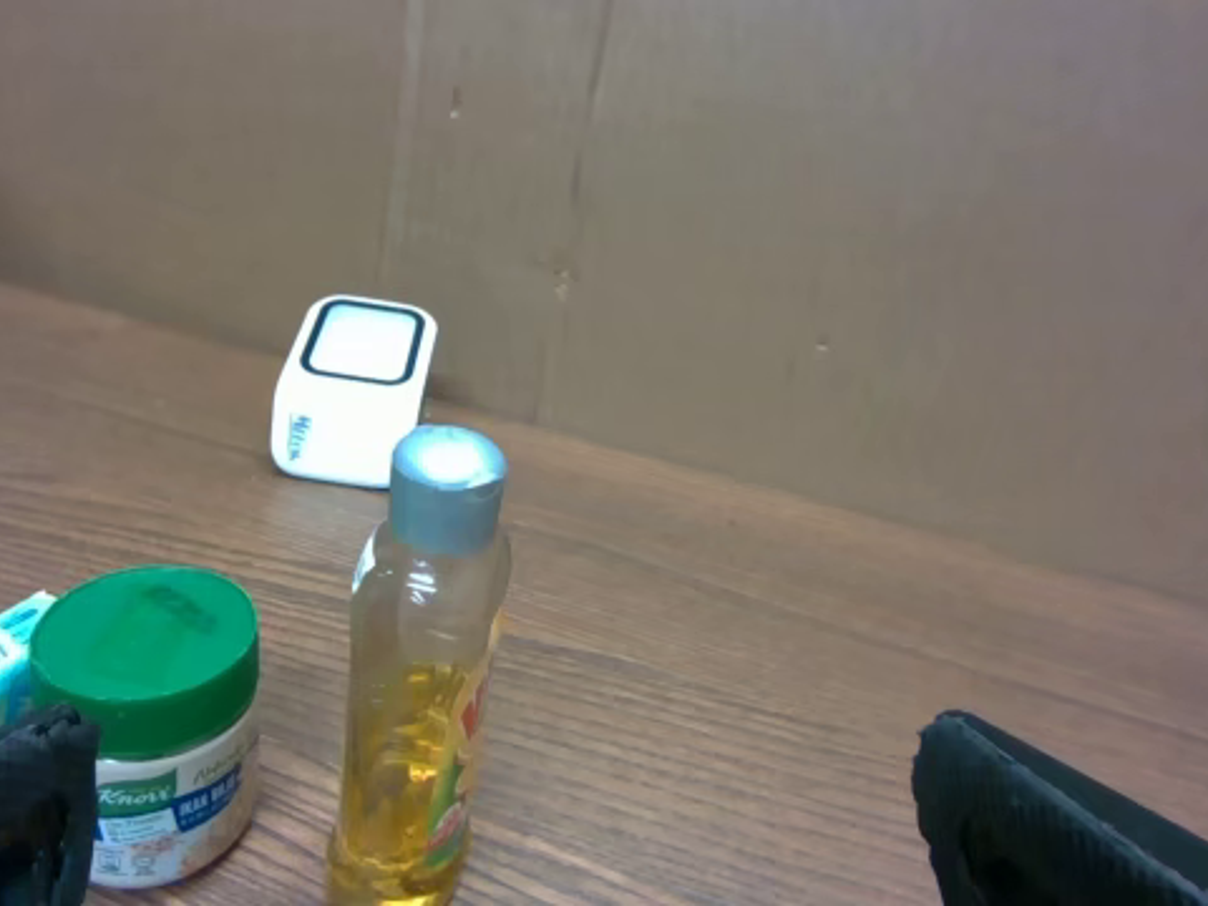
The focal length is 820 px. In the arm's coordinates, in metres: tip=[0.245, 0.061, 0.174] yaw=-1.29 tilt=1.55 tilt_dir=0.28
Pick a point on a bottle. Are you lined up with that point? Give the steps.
Bottle: pixel (436, 562)
Going straight down, the gripper lands: below the image
Gap right in the image ≈ -0.016 m
Gap up in the image ≈ 0.112 m
Image right, in the arm's axes = (cos(yaw), sin(yaw)) = (cos(-1.29), sin(-1.29)) = (0.277, -0.961)
Image up, in the arm's axes = (-sin(yaw), cos(yaw)) = (0.961, 0.277)
Move = gap right * image right + gap up * image up = -0.016 * (0.277, -0.961) + 0.112 * (0.961, 0.277) = (0.103, 0.046) m
New position = tip + move = (0.245, 0.061) + (0.103, 0.046) = (0.348, 0.107) m
Length of the move = sqrt(0.103^2 + 0.046^2) = 0.113 m
Lined up (within 0.02 m)? 0.113 >= 0.02, so no
